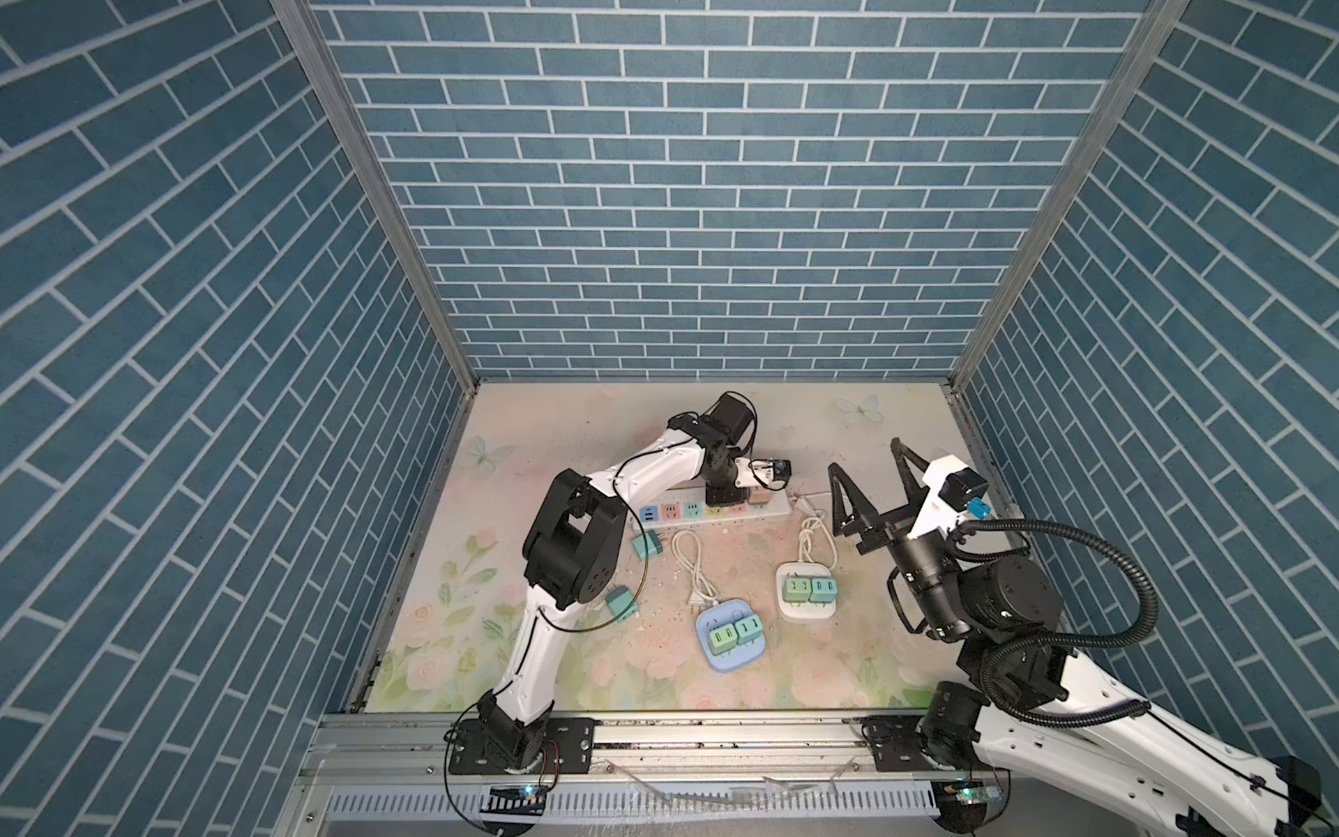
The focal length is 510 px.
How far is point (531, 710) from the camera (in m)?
0.632
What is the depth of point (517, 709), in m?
0.630
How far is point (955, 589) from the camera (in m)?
0.494
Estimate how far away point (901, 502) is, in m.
1.025
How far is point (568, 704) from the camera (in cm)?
79.3
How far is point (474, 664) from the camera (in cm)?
83.3
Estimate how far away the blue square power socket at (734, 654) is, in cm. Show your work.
Real size ≈ 10.5 cm
Endpoints: (701, 657), (766, 650)
Size in pixels = √((766 - 701)² + (657 - 650)²) = 65 px
Distance = focal length · real size / size in pixels = 510 · 10.5 / 65 = 82.4 cm
